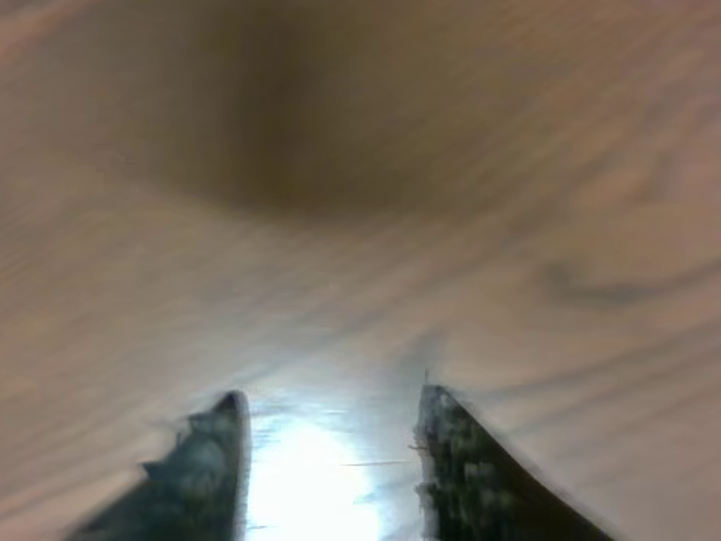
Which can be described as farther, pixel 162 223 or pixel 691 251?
pixel 691 251

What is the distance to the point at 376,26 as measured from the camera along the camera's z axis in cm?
19.8

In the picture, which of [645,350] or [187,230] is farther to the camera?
[645,350]

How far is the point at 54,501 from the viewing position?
0.645 ft

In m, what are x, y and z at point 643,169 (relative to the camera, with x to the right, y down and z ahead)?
(0.118, -0.042, 0.211)

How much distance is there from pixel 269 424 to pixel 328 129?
12.5 cm

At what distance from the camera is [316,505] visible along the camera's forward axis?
0.207 metres

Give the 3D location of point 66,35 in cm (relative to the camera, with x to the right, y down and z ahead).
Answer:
(-11.9, -9.5, 18.7)

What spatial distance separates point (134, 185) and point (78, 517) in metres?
0.143

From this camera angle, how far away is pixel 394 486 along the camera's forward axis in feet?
0.687

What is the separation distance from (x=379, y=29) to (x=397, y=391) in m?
0.149

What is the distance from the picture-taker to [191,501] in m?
0.064

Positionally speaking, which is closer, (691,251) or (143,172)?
(143,172)

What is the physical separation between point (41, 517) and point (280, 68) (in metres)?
0.214

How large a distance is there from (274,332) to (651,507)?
0.591 feet

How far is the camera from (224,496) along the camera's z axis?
81mm

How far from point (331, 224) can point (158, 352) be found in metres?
0.089

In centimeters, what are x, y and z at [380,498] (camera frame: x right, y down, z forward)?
(0.8, 9.7, 20.9)

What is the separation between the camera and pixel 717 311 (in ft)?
0.715

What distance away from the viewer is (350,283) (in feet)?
0.666

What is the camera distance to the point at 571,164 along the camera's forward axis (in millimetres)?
209
